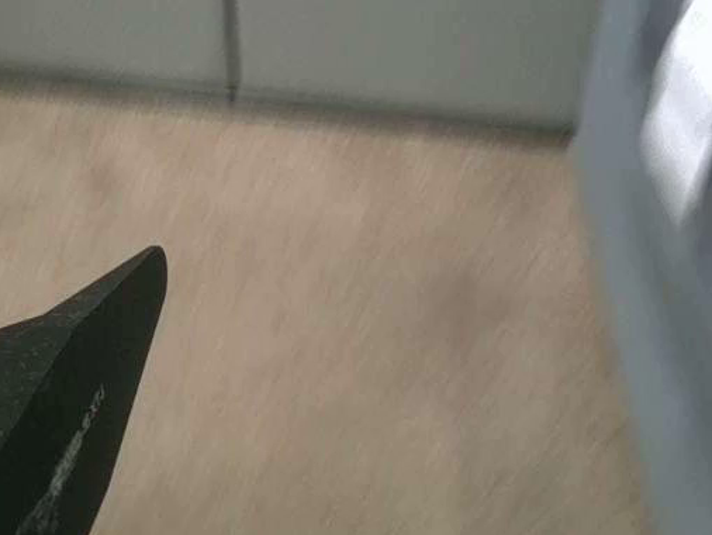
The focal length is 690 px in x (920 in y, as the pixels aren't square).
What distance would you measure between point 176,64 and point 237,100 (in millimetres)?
74

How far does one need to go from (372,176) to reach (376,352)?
0.195m

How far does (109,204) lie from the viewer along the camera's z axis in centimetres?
70.0

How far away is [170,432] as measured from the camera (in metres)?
0.537

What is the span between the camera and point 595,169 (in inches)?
26.13

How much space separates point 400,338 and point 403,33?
0.284 m

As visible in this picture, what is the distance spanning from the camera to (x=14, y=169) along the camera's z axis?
2.394ft

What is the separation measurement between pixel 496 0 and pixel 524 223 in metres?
0.184

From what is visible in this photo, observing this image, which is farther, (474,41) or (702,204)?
(474,41)

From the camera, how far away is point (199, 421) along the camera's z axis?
54.4 cm

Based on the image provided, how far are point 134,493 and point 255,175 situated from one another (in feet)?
1.007

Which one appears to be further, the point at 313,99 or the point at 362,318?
the point at 313,99

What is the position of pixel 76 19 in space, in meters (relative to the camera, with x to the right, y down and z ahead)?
(-0.312, -0.210, 0.781)

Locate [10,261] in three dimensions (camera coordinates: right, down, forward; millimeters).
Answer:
(-316, -5, 647)

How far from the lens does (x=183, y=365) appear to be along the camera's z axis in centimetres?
57.9

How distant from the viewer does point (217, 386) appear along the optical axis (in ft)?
1.855

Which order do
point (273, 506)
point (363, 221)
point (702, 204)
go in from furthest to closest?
point (363, 221), point (273, 506), point (702, 204)

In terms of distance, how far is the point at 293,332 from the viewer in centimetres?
60.4

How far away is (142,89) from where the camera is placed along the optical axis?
0.817 m

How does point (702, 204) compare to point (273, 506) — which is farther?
point (273, 506)

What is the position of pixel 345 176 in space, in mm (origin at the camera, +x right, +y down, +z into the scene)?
(-10, -73, 738)

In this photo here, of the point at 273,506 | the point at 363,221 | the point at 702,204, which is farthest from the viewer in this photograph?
the point at 363,221

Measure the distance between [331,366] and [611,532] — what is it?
0.240 meters
